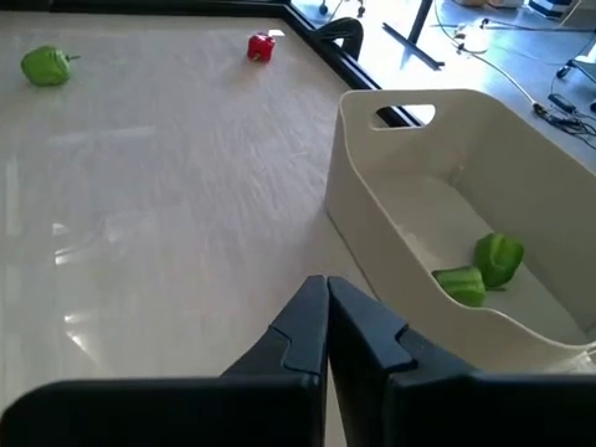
**The spot at pixel <337, 198> or the spot at pixel <229, 339>, which one's closer?**
spot at pixel <229, 339>

**The spot at pixel <174, 241> vs the spot at pixel <595, 145>, which is nearer the lens?**
spot at pixel <174, 241>

**how far apart the spot at pixel <324, 243> and the spot at pixel <229, 339>
Measure in m. Number only.**
0.096

**Depth estimate for the spot at pixel <324, 243>, please. Measure in m. Number only.**
0.278

**What's the z-distance of the spot at pixel <383, 230> from the camera? Measure in m. Number only.**
0.226

